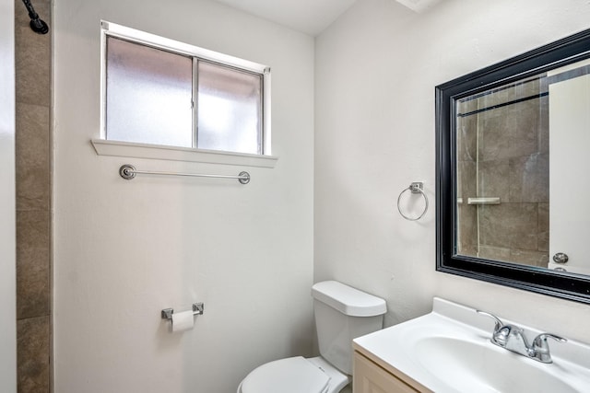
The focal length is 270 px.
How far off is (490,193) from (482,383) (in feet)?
2.14

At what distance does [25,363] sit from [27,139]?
3.04ft

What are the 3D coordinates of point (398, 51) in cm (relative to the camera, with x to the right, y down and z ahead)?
(52, -72, 134)

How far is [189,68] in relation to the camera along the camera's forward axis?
1.59 meters

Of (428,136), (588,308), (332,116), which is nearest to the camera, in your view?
(588,308)

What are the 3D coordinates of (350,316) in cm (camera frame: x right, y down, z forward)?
(28, 59, 133)

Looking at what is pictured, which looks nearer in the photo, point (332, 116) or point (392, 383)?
point (392, 383)

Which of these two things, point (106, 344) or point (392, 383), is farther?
point (106, 344)

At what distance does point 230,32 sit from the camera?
1.62m

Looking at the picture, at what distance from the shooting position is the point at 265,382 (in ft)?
4.22

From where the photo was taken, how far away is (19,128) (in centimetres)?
111

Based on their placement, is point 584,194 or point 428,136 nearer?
point 584,194

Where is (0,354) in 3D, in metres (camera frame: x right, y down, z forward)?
(-0.53, 0.28, 0.48)

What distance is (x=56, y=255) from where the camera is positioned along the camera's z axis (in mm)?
1205

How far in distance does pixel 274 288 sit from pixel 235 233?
0.46 metres

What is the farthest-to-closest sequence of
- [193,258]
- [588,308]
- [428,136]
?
[193,258] → [428,136] → [588,308]

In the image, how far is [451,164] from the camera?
1.11 meters

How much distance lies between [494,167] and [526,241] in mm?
283

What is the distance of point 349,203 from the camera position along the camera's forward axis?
5.31 feet

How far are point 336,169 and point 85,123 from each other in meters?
1.34

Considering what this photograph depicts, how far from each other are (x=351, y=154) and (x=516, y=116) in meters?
0.80

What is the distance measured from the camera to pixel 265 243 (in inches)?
67.9

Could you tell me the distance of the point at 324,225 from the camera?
6.00 ft
